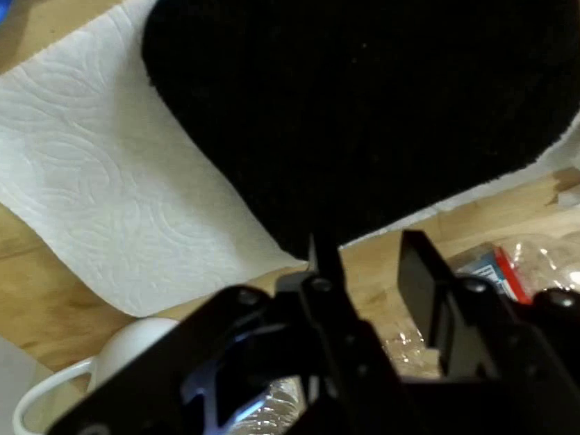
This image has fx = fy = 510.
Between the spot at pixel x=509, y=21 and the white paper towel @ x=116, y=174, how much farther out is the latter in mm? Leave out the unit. 48
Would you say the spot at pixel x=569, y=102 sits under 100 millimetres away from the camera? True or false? False
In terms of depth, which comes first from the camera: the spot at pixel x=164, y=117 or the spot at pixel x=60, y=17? spot at pixel x=60, y=17
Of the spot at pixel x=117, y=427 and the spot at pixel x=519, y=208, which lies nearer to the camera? spot at pixel x=117, y=427
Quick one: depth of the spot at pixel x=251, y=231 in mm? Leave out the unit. 274
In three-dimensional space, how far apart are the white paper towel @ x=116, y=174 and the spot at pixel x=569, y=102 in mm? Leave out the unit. 205
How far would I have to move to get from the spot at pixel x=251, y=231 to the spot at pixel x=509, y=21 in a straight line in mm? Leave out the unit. 154
